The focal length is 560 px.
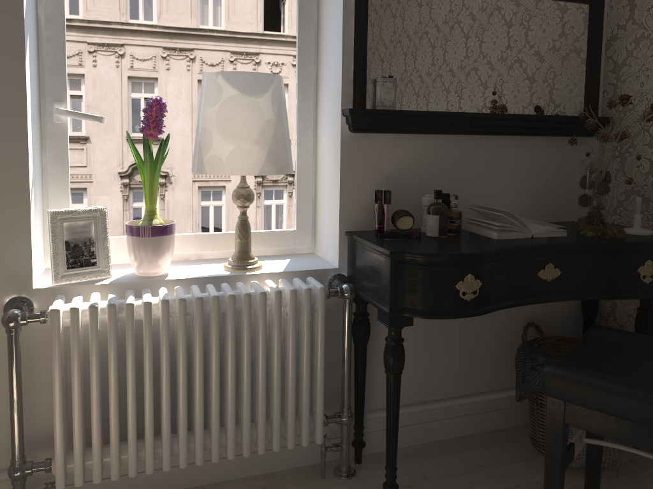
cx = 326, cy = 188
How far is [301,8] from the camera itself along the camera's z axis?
2075 mm

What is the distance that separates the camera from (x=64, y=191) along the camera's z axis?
1.86 meters

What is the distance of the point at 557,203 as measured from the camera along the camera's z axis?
7.37 feet

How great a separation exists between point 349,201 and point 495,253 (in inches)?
20.6

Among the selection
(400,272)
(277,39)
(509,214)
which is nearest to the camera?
(400,272)

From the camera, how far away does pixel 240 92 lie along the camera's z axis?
5.70 ft

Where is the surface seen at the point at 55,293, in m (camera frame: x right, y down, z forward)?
(-0.80, 0.31, 1.66)

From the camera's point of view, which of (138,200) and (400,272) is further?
(138,200)

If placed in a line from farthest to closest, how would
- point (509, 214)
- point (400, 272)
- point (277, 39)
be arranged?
point (277, 39) → point (509, 214) → point (400, 272)

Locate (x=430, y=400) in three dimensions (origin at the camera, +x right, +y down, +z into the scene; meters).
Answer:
(0.39, 0.80, 2.13)

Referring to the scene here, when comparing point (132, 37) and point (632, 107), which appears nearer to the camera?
point (132, 37)

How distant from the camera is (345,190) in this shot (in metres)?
1.94

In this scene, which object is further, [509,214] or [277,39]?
[277,39]

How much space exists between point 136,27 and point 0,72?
0.48m

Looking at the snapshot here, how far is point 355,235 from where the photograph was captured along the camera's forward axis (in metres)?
1.87

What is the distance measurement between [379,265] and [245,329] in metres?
0.45

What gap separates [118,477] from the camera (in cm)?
161

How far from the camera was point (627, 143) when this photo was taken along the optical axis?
216cm

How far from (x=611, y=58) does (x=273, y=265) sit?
5.09 feet

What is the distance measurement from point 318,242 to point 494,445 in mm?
1010

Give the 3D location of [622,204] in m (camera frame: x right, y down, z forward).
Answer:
(1.15, 0.06, 2.19)

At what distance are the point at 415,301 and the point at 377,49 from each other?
33.8 inches

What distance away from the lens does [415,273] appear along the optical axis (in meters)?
1.62
